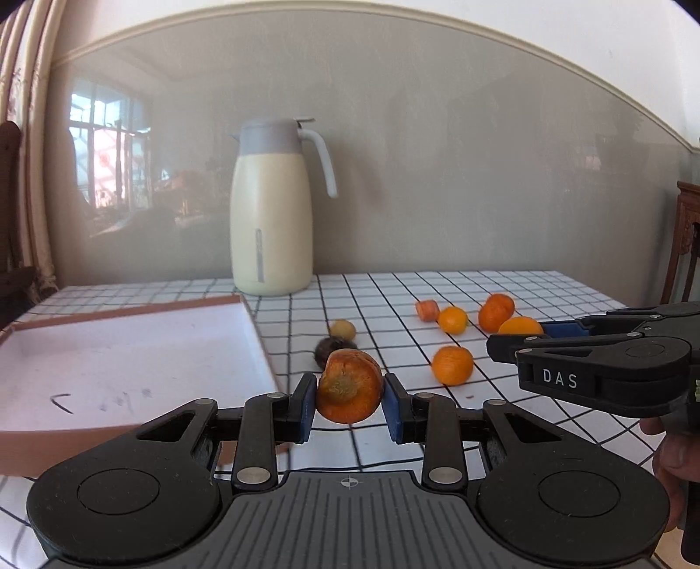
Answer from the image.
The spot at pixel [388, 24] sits 48.7 centimetres from the camera.
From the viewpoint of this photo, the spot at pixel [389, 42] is 50.3 centimetres away.
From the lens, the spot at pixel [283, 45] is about 47.9 centimetres away.
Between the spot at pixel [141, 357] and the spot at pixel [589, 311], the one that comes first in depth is the spot at pixel [141, 357].
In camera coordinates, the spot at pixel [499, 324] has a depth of 38.1 centimetres.
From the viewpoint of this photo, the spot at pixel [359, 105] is 54.6 centimetres away.
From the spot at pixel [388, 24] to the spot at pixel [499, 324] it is 61.2 centimetres.
